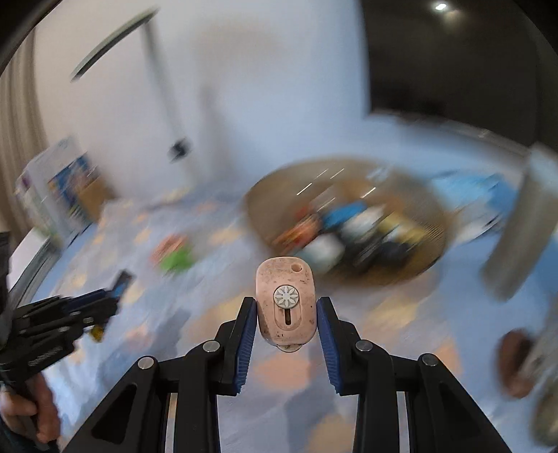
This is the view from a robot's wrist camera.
If you stretched a string from the spot at (385, 341) straight to the spot at (214, 389), how long would it be? 0.186 m
The spot at (385, 341) is how far from the camera? 0.180 m
Estimate the depth separation of the spot at (206, 71) relative to the spot at (379, 261). 0.106 m
